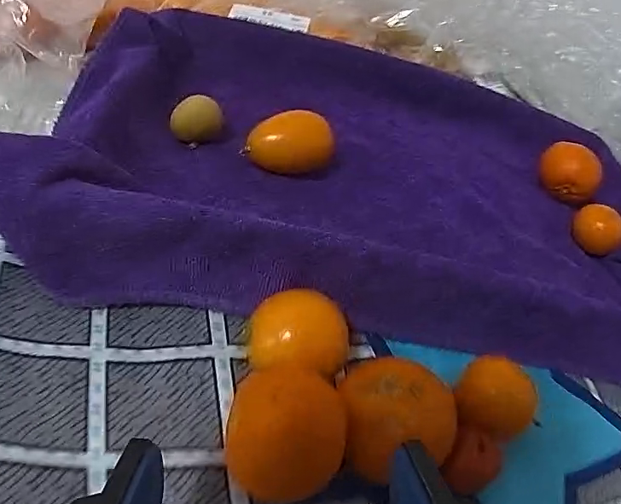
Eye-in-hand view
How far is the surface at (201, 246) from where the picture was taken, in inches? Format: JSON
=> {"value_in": 6.7}
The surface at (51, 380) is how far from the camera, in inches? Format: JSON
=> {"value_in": 5.9}
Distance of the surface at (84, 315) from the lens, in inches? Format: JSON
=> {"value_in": 6.8}
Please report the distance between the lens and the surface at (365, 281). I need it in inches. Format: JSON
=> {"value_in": 7.2}
